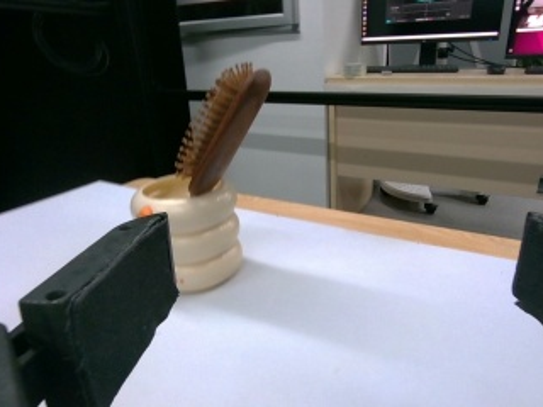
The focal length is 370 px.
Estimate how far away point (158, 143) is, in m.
1.60
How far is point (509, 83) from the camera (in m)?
1.17
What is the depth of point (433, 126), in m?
1.38
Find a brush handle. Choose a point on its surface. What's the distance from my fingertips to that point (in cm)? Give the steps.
Where the fingertips would meet: pixel (338, 224), depth ≈ 11.2 cm
Brush handle: pixel (211, 165), depth ≈ 31.9 cm
Ahead = object depth − fingertip depth = 31.9 − 11.2 = 20.7 cm
Right of the fingertips ≈ -9.4 cm
Down from the fingertips ≈ -3.9 cm
Total distance = √(ahead² + right² + down²) = √(20.7² + (-9.4)² + (-3.9)²) = 23.1 cm
